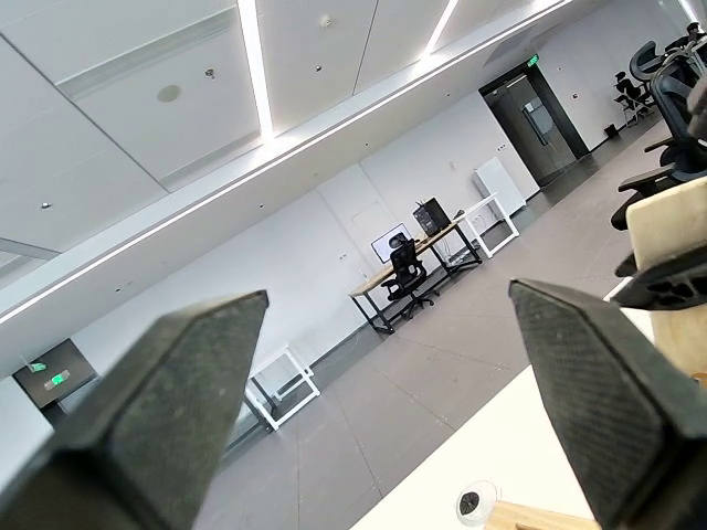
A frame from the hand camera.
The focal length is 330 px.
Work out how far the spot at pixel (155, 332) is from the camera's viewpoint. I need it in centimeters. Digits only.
6.5
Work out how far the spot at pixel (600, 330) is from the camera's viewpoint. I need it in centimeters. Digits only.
5.9
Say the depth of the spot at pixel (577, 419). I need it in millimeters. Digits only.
66
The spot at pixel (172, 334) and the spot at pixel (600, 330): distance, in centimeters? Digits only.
7.8
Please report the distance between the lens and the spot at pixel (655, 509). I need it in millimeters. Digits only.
49
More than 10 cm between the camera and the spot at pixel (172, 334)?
no
